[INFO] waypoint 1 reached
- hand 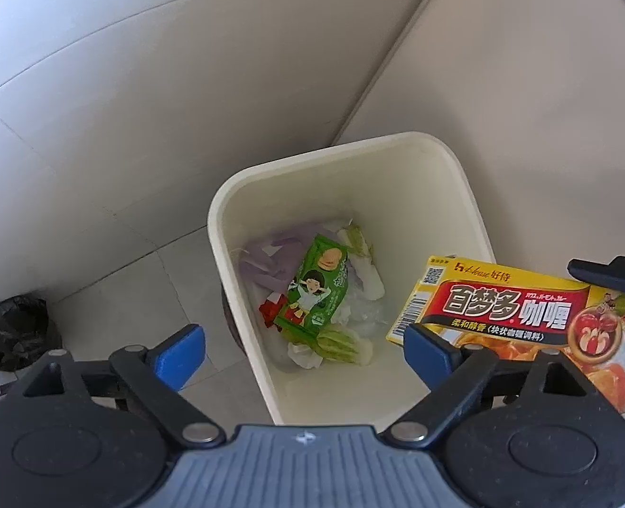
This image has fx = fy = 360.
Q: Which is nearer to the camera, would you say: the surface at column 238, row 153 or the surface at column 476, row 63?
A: The surface at column 476, row 63.
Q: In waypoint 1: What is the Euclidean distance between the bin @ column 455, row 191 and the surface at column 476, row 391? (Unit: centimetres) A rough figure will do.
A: 27 centimeters.
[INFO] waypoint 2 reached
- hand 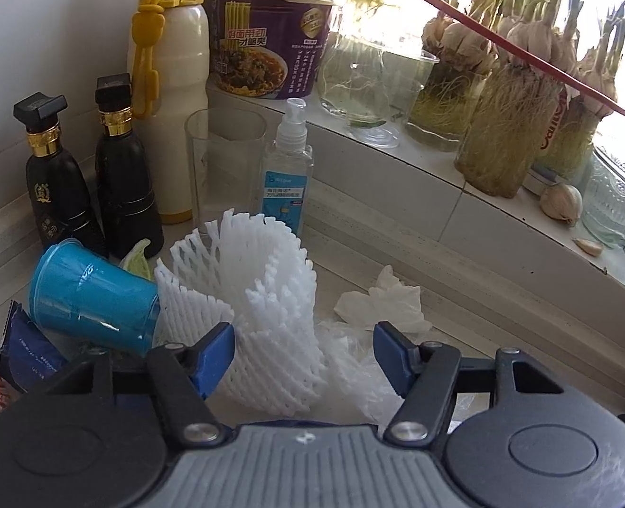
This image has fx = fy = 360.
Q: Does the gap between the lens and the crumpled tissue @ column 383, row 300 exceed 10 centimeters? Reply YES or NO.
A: YES.
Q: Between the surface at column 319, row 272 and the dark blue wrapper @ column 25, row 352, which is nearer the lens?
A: The dark blue wrapper @ column 25, row 352.
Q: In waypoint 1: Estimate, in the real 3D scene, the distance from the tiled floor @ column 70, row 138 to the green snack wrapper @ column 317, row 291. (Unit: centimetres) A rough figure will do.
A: 33 centimeters.
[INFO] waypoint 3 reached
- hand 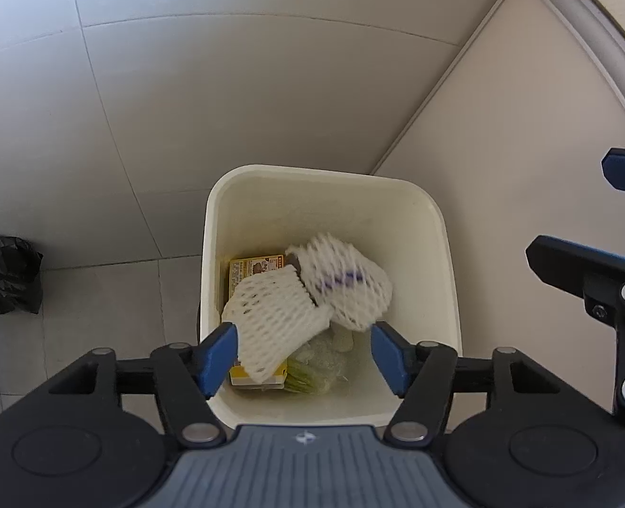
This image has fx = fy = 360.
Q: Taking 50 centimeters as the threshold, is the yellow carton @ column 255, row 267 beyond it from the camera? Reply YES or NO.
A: NO.
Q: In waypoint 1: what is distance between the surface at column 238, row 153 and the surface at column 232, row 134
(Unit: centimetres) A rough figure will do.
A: 5 centimeters.
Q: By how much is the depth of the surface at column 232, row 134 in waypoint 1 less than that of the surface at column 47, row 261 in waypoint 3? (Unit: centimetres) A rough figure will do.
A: 17 centimeters.
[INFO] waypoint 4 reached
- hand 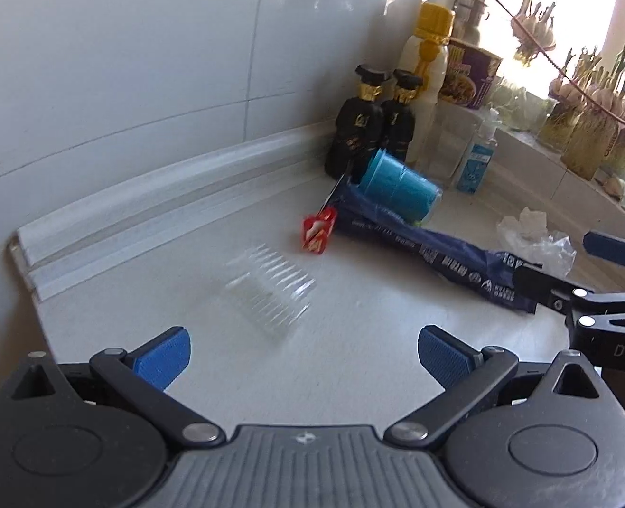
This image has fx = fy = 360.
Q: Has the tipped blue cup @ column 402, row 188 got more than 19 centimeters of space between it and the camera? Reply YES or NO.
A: YES.
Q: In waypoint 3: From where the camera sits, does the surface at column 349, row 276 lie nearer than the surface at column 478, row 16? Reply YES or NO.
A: NO.
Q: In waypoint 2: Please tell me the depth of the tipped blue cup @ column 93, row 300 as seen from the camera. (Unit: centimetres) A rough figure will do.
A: 18 centimeters.
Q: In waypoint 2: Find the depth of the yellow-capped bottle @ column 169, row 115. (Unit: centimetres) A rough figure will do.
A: 24 centimeters.
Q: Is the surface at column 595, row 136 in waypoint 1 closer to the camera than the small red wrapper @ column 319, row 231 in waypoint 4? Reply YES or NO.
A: YES.
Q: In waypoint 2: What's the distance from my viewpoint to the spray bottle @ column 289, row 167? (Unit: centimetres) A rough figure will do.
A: 25 centimeters.
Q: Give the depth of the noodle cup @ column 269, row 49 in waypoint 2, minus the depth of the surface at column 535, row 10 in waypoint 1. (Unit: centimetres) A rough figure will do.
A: 11 centimeters.
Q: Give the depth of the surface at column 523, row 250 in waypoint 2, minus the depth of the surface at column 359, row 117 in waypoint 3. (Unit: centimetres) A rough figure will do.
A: -14 centimeters.
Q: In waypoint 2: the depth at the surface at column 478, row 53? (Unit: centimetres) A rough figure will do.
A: 22 centimeters.
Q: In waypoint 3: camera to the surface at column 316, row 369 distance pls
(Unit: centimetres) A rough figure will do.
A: 38 centimeters.
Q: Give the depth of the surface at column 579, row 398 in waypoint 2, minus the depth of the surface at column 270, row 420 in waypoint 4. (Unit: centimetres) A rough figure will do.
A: -15 centimeters.
